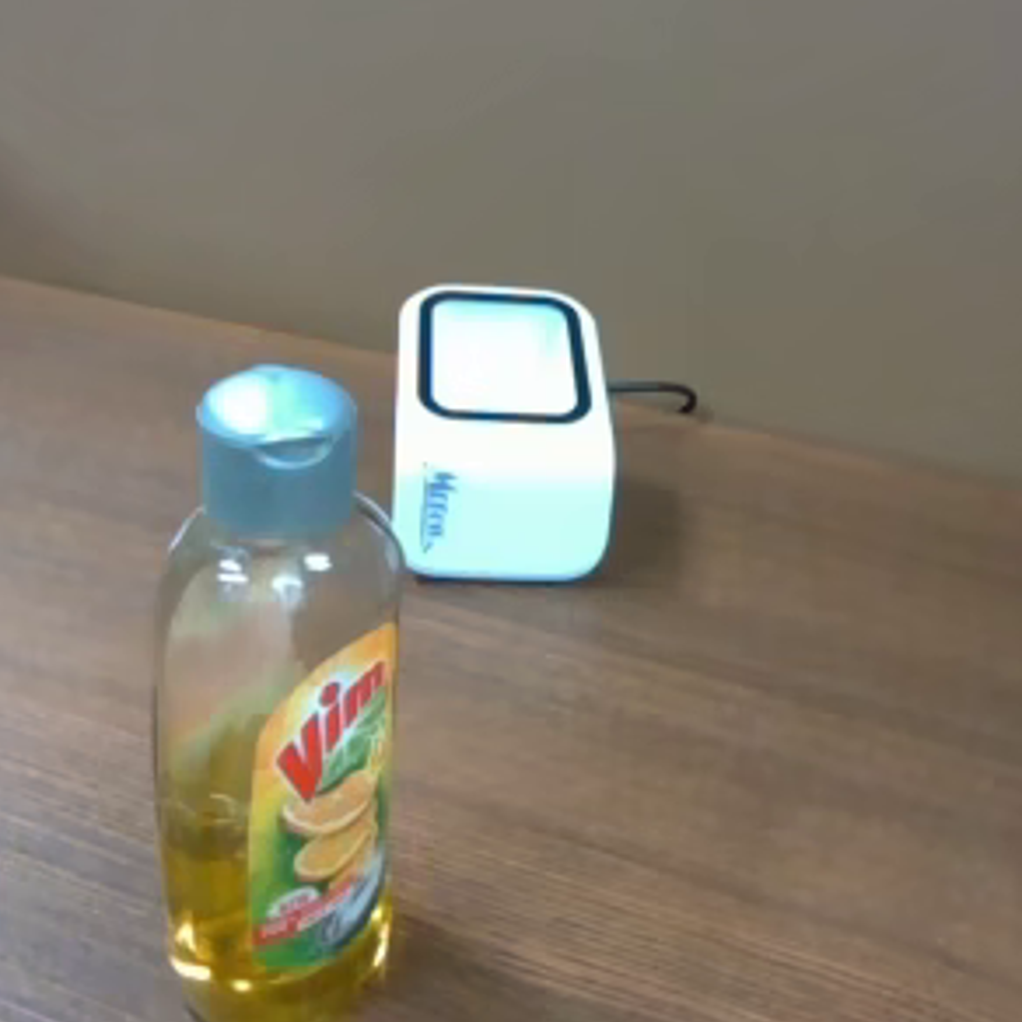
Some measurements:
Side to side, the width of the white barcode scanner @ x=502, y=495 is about 8.7 cm.
